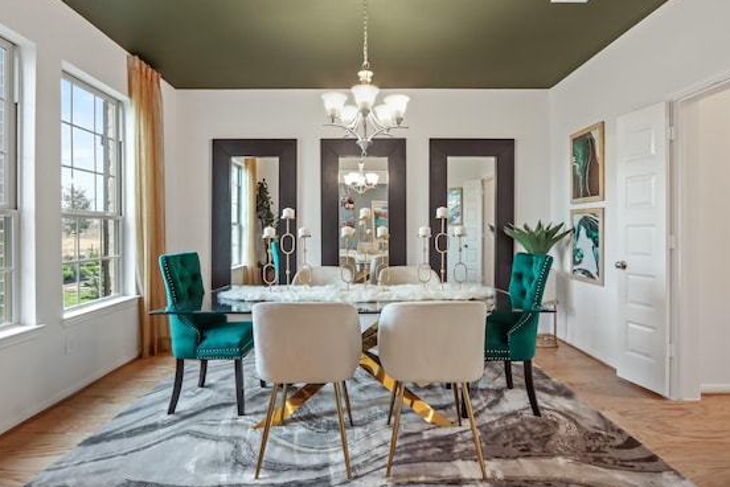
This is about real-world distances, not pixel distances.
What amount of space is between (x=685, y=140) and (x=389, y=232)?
9.20 ft

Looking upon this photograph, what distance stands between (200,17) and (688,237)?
3.80 meters

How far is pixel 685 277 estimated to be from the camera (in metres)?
3.16

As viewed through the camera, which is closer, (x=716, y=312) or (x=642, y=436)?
(x=642, y=436)

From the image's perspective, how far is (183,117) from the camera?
5.04 metres

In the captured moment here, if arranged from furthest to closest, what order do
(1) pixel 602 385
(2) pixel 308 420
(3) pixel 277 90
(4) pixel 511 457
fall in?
(3) pixel 277 90 > (1) pixel 602 385 > (2) pixel 308 420 > (4) pixel 511 457

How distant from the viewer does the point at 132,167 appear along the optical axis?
4093 mm

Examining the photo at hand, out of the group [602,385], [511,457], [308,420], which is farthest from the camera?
[602,385]

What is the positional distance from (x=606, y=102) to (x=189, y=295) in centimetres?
381

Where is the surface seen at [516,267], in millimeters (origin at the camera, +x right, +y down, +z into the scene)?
(1133, 181, 3428)

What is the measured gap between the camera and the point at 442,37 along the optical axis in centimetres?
367

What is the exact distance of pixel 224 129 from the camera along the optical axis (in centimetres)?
505

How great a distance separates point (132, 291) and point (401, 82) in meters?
3.34

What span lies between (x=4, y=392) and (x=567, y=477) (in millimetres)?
3079

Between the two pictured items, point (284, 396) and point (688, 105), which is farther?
point (688, 105)

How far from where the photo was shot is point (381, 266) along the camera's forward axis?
4.95 meters

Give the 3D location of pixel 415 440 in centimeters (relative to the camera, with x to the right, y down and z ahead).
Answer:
(28, 108, 253)

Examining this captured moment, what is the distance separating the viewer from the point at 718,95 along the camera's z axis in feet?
10.8

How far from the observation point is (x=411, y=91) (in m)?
5.03

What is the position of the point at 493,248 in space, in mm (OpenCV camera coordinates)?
(1454, 50, 5166)

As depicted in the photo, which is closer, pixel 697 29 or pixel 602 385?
pixel 697 29

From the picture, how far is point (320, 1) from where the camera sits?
309 cm

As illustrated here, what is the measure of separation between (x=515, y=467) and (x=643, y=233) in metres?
2.13
